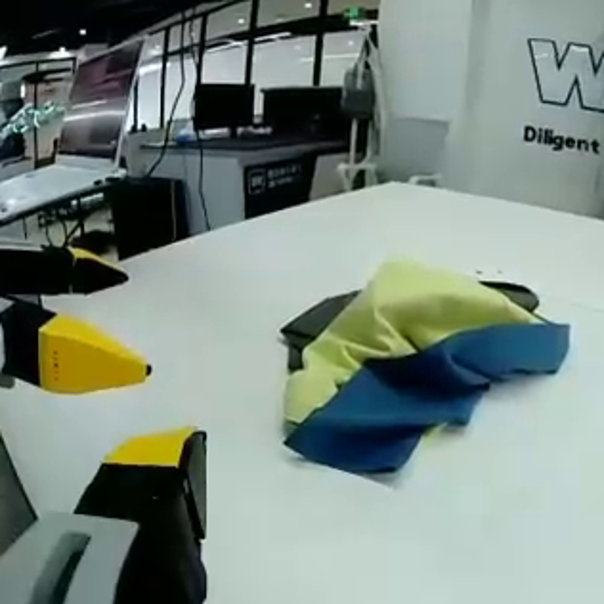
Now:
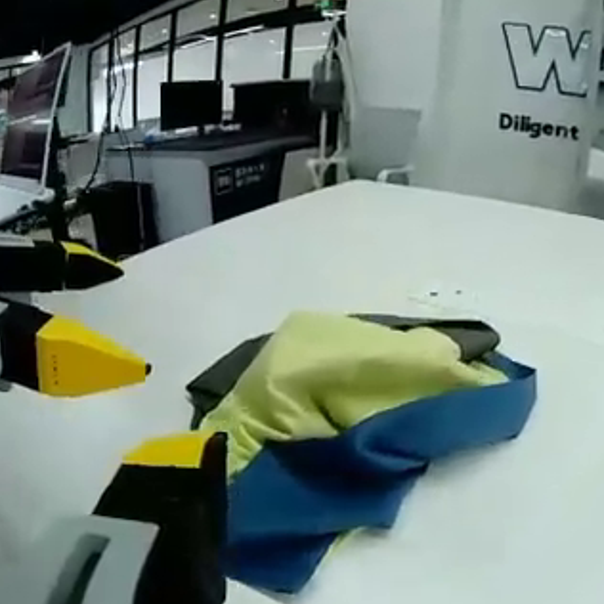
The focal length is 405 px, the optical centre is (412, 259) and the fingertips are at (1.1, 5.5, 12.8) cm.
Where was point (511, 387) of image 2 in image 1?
[551, 329]
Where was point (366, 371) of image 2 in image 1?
[445, 305]
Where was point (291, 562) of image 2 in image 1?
[386, 448]
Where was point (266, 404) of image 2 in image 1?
[369, 329]
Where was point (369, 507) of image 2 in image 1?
[450, 409]
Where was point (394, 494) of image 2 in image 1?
[468, 401]
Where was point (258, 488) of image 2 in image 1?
[362, 392]
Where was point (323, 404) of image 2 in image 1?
[407, 332]
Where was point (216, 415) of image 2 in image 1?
[316, 348]
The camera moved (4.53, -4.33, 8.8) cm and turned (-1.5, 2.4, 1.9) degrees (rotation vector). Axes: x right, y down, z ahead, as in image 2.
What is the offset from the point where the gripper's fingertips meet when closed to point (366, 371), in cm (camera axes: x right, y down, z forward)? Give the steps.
Match in image 1: (445, 305)
Lens distortion: small
With the camera's turn undone = (445, 305) rotated by (1.5, -2.4, -1.9) degrees = (429, 293)
Shift in y = 293 - 371 = -78 px
Pixels from centre = 293 - 259 = 34 px
Depth = (focal length * move down - pixels from centre * move ahead) / shift = (405 * (-4.33) - 34 * 8.8) / (-78) = (-1753.65 - 299.2) / (-78) = -2052.85 / (-78) = 26.3 cm
Right of the camera: about -3.1 cm
Down from the camera: about 7.5 cm
Offset = (right, down, depth) - fingertips = (-3.1, 7.5, 26.3) - (1.1, 5.5, 12.8) = (-4.2, 2.0, 13.5) cm
If I closed now, would that point be between the fingertips? no
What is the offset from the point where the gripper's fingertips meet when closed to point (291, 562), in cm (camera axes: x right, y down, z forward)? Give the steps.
Match in image 1: (386, 448)
Lens distortion: too large to triangulate
Estimated depth: about 16.8 cm
Right of the camera: about -6.6 cm
Down from the camera: about 16.6 cm
Offset = (right, down, depth) - fingertips = (-6.6, 16.6, 16.8) - (1.1, 5.5, 12.8) = (-7.7, 11.1, 4.0) cm
If I closed now, would that point be between the fingertips? no
